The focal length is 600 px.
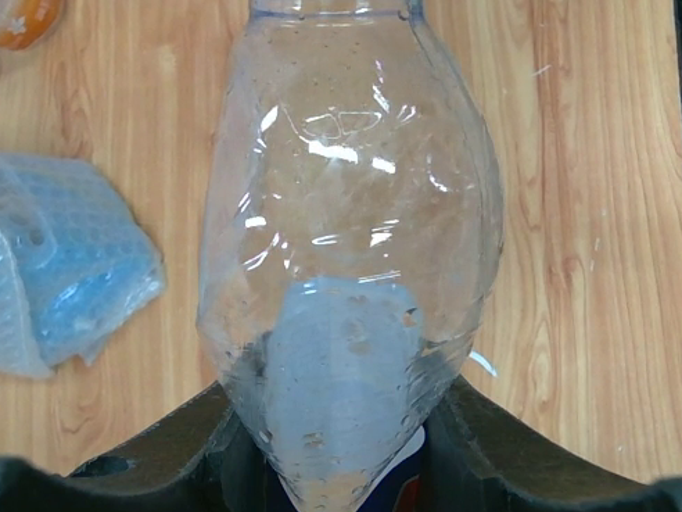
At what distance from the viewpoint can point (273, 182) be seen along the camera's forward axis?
0.259ft

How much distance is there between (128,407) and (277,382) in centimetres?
32.8

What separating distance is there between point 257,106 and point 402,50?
2.1 centimetres

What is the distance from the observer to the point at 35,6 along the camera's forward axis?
391mm

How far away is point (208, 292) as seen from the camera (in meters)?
0.087

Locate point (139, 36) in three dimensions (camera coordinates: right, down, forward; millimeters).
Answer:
(-131, -143, 397)

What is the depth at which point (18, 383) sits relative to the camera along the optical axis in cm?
40.2

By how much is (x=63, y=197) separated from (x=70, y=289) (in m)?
0.052

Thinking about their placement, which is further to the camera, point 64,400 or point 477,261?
point 64,400

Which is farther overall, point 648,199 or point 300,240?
point 648,199

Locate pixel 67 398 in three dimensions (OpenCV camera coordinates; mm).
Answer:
(-179, 93, 389)

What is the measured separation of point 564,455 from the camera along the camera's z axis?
0.262 ft

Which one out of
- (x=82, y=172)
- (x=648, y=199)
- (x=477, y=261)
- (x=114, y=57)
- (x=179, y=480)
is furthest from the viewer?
(x=114, y=57)

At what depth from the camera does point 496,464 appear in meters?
0.075

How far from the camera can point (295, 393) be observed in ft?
0.271

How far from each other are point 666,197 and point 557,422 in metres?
0.125

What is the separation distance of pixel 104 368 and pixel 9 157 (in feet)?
0.456

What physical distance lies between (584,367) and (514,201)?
0.092m

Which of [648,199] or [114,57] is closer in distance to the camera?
[648,199]

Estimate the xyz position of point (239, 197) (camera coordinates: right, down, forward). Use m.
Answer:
(-0.014, -0.008, 0.082)

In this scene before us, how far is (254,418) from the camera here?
0.283ft

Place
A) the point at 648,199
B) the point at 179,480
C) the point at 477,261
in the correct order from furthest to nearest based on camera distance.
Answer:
the point at 648,199, the point at 477,261, the point at 179,480

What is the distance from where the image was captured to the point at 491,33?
329mm
